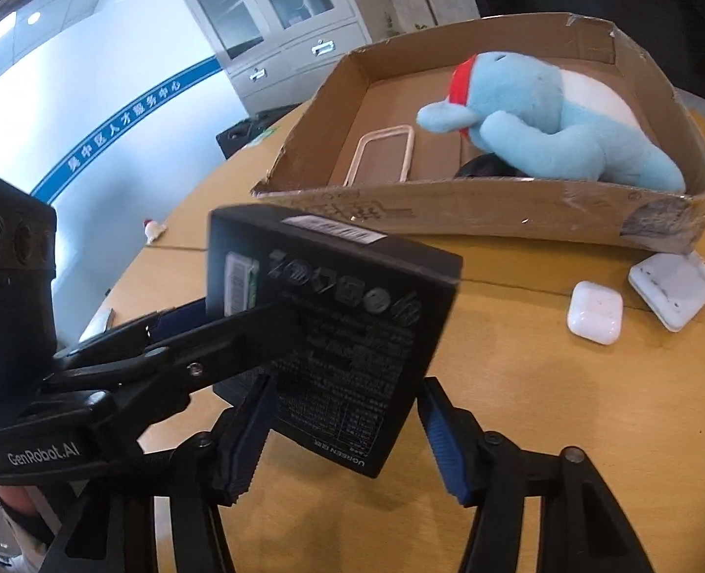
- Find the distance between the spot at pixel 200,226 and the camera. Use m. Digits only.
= 0.490
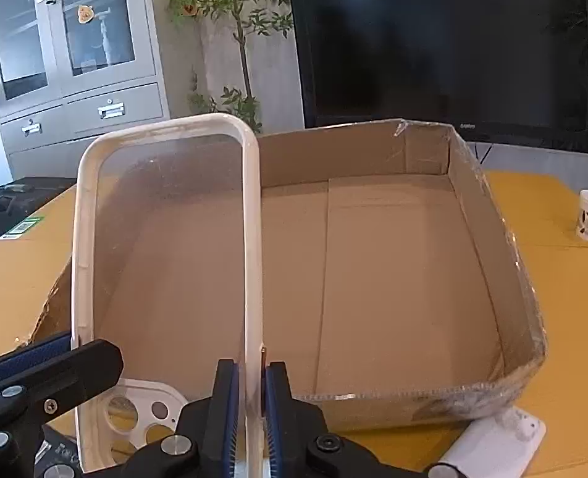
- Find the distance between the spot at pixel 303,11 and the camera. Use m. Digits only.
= 1.017
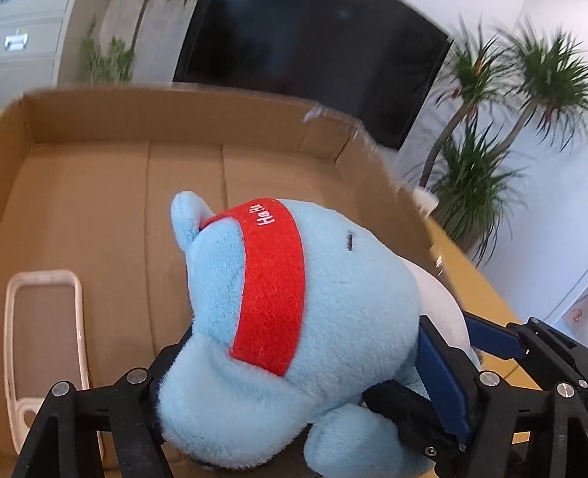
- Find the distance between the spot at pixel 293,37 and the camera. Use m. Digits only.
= 0.886
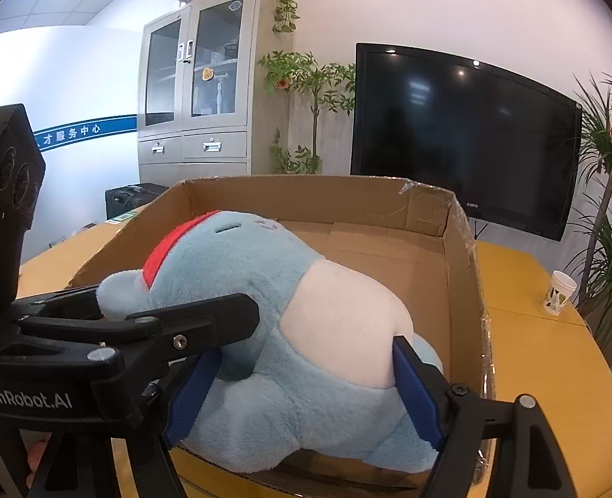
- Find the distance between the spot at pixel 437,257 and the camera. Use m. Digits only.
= 0.319
